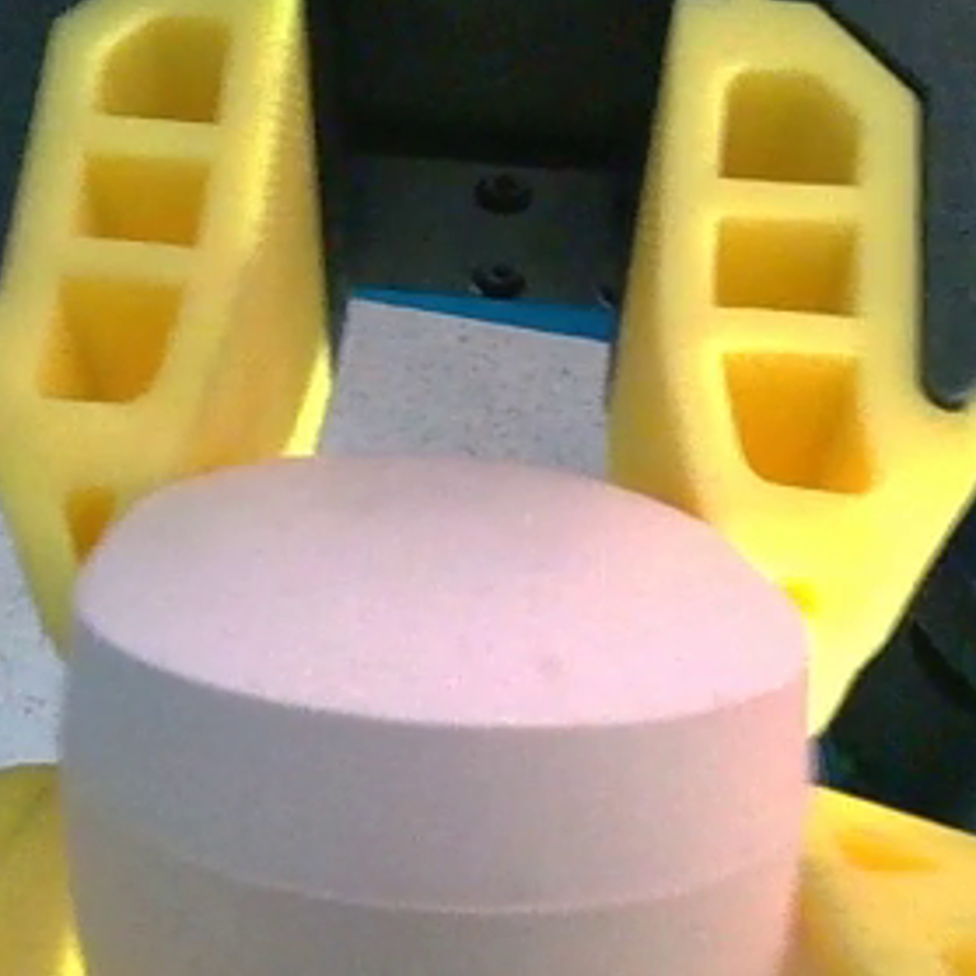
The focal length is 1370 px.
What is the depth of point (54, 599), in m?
0.098
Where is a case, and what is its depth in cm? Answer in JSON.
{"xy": [432, 813], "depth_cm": 6.1}
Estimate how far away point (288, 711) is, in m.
0.062
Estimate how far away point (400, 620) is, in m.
0.068
